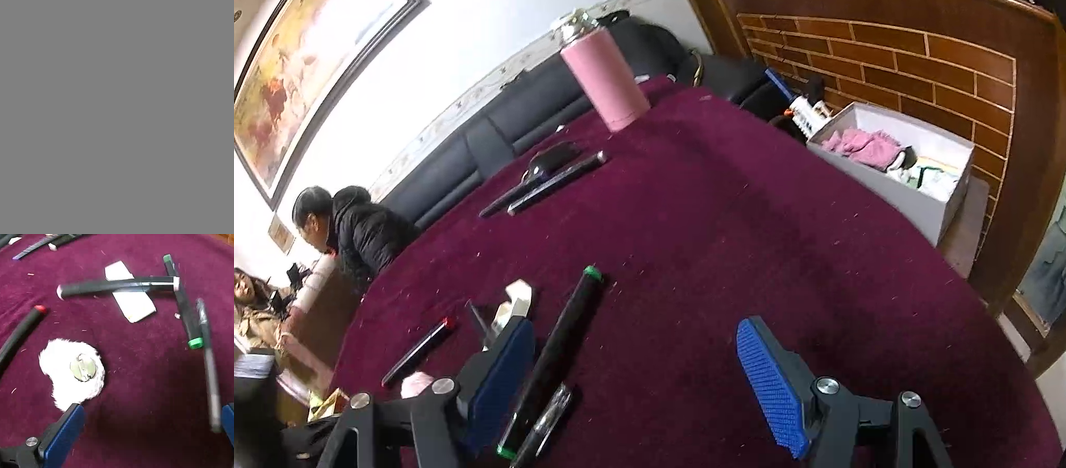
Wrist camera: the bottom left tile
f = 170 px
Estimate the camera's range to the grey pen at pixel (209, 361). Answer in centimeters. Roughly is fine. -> Roughly 15 cm.
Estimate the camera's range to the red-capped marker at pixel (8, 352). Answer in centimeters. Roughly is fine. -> Roughly 18 cm.
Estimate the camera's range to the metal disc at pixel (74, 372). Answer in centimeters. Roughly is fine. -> Roughly 16 cm.
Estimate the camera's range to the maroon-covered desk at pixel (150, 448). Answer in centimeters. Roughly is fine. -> Roughly 13 cm.
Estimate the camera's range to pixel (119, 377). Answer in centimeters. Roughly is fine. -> Roughly 16 cm.
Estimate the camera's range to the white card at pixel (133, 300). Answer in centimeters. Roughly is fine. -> Roughly 18 cm.
